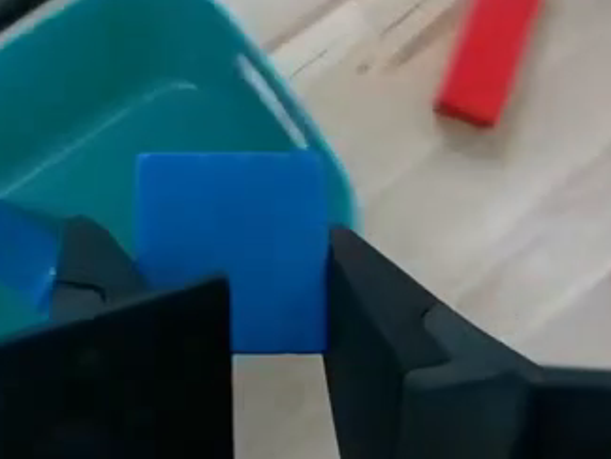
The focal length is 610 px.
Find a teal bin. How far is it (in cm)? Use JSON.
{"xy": [134, 74], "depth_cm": 29.4}
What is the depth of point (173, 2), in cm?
24.8
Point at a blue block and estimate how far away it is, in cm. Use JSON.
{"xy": [12, 243], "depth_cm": 28.1}
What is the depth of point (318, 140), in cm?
21.9
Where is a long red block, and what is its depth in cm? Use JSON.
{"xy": [476, 87], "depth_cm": 28.7}
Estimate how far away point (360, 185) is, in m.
0.29
